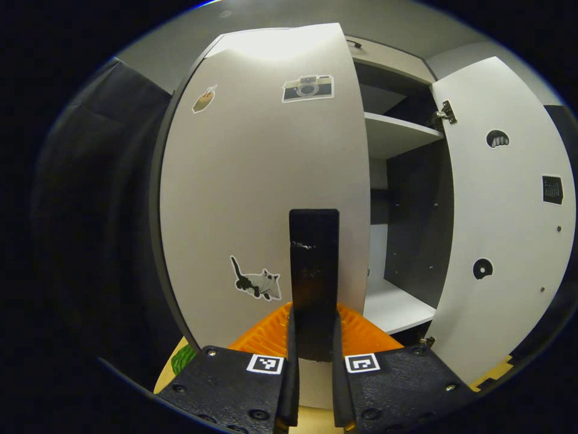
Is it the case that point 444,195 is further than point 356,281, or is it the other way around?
point 444,195

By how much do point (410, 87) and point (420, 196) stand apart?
31.4 centimetres

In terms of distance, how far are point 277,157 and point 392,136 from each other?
0.290 m

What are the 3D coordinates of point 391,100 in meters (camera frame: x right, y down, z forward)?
(0.268, -0.369, 0.381)

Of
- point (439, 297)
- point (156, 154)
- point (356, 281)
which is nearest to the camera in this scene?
point (356, 281)

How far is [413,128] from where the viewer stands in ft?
0.852

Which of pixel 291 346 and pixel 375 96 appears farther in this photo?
pixel 375 96

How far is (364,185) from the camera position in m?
0.145

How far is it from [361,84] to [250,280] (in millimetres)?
493

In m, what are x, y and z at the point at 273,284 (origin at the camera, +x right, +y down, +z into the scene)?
(-0.016, 0.071, 0.169)

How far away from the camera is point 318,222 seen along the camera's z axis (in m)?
0.107

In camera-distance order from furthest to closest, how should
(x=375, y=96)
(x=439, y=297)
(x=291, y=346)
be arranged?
(x=375, y=96) > (x=439, y=297) > (x=291, y=346)

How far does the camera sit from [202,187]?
189 mm

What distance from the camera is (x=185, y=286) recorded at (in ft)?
0.693

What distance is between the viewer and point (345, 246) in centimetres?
14.7

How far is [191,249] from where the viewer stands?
198mm

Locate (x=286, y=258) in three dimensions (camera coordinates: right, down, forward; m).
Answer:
(-0.002, 0.040, 0.163)

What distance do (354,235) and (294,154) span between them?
92mm

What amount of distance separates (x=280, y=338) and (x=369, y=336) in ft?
0.165

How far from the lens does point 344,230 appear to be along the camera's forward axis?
0.147m

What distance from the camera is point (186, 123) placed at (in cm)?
19.9

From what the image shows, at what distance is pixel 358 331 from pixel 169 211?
0.238m
